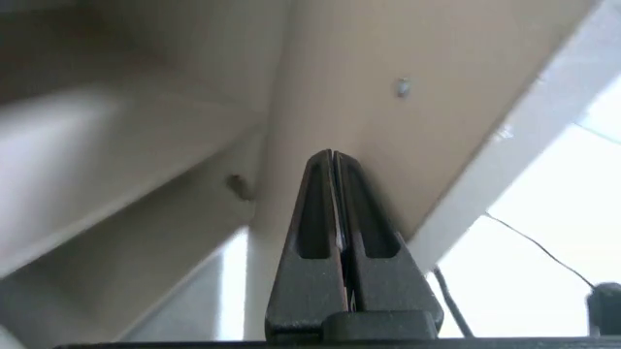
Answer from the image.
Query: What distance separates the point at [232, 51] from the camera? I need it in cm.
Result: approximately 47 cm
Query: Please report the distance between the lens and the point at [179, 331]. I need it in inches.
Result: approximately 24 in
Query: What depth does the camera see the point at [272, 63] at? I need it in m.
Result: approximately 0.45 m
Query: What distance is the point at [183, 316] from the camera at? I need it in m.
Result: approximately 0.64 m
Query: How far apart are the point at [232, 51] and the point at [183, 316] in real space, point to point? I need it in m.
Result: approximately 0.52 m
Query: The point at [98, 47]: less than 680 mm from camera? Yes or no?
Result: yes
